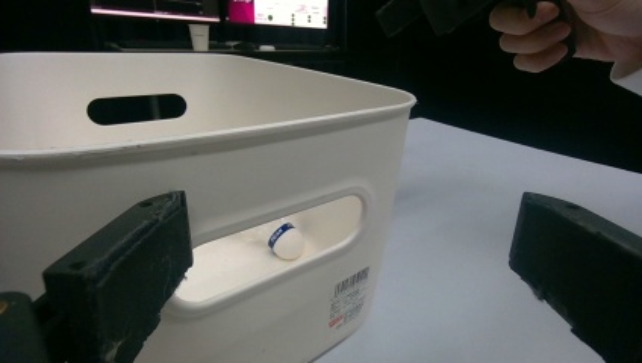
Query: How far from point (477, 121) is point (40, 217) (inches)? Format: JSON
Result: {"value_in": 42.8}
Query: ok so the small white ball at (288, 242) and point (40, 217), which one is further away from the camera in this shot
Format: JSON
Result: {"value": "small white ball at (288, 242)"}
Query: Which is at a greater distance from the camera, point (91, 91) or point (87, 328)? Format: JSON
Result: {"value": "point (91, 91)"}
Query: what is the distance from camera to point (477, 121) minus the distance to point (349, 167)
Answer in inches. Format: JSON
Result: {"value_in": 33.7}
